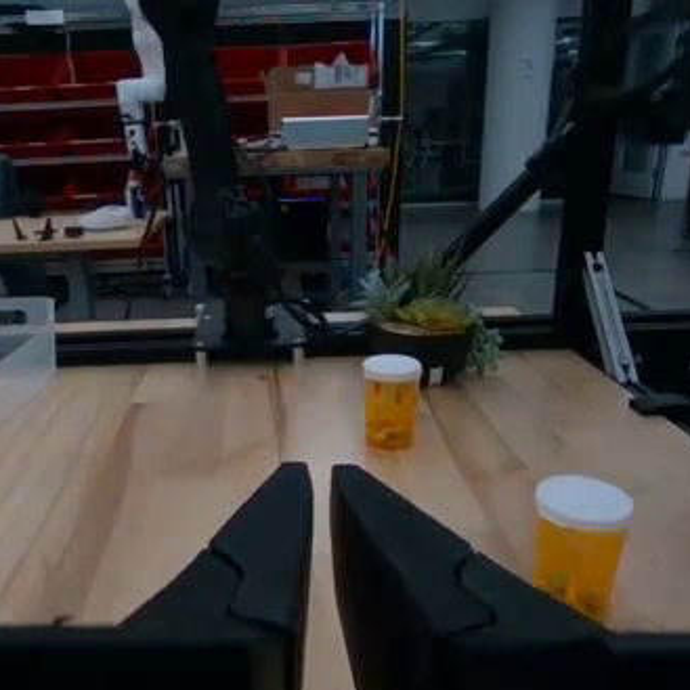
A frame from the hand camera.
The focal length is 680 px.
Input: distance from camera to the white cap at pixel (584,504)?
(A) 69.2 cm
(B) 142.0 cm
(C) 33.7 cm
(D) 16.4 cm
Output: C
